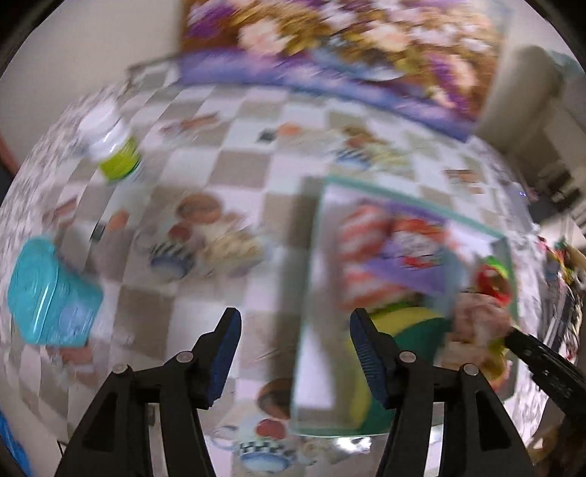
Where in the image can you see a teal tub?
[51, 292]

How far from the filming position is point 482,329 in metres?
0.122

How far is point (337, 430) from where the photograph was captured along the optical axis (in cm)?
13.1

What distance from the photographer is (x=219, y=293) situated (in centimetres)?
18.9

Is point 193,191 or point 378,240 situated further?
point 193,191

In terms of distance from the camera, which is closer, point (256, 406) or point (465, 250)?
point (256, 406)

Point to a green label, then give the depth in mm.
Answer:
[122, 161], 196 mm

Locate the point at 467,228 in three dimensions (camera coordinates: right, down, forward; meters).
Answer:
(0.231, -0.017, 0.241)

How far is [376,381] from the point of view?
7.0cm

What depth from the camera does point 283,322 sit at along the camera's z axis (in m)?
0.185

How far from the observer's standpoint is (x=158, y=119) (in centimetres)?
28.6

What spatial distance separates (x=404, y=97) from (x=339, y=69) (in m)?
0.127

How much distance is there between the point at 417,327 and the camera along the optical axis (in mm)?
120

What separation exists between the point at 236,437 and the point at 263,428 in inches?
1.04

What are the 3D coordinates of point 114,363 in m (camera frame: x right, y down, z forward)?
(-0.171, 0.114, 0.143)

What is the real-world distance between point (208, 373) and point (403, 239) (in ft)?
0.477

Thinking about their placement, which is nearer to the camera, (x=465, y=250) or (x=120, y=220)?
(x=120, y=220)

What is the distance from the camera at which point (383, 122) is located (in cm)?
32.9

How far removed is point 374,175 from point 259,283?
191 millimetres
